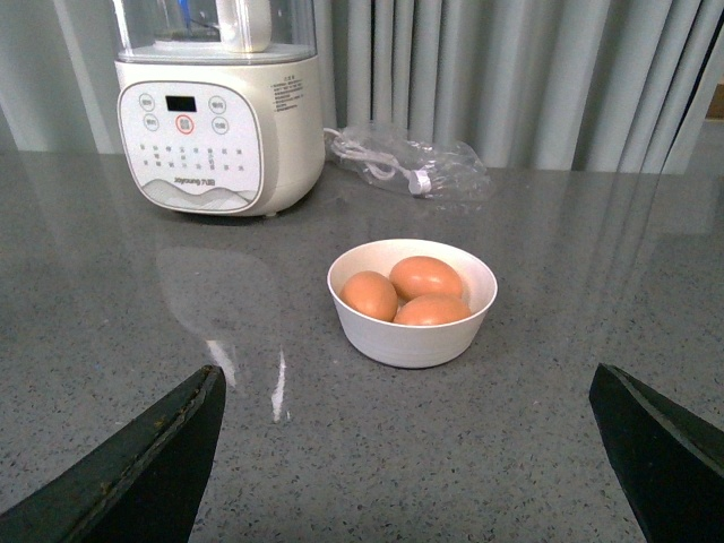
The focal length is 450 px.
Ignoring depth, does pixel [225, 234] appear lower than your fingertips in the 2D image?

No.

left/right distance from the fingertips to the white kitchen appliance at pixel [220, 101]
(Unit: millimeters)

144 mm to the left.

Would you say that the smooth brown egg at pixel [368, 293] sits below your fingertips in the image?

No.

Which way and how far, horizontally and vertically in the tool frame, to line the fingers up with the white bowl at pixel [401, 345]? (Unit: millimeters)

The sideways and vertical offset from the gripper's axis to the white bowl at pixel [401, 345] is 15 mm to the right and 110 mm down.

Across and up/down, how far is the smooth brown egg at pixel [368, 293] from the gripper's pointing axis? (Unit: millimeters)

Shift 5 mm to the left and 96 mm down.

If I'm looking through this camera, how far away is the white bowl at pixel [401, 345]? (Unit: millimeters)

I'd estimate 285 mm.

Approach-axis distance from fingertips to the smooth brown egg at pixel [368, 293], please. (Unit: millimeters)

Approx. 189 mm.

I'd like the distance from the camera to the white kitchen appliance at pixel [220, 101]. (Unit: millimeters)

It's roughly 421 mm from the lens.

